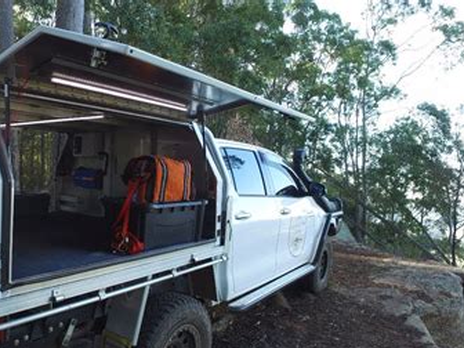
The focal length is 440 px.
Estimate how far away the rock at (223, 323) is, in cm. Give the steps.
Endpoints: (212, 331), (232, 315)
Physical span: about 26.1 cm
Span in pixels = sqrt((232 - 212)^2 + (331 - 315)^2) = 26 px
Depth = focal length * physical span / span in pixels = 440 * 26.1 / 26 = 441.7 cm
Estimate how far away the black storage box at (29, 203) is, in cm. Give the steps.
Endpoints: (13, 205), (49, 203)
Physical span: about 38.7 cm
Span in pixels = sqrt((49 - 13)^2 + (205 - 203)^2) = 36 px
Depth = focal length * physical span / span in pixels = 440 * 38.7 / 36 = 473.0 cm
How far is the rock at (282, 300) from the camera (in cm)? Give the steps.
Endpoints: (275, 292), (289, 310)
Physical span: about 27.2 cm
Span in pixels = sqrt((289 - 275)^2 + (310 - 292)^2) = 23 px
Depth = focal length * physical span / span in pixels = 440 * 27.2 / 23 = 520.3 cm
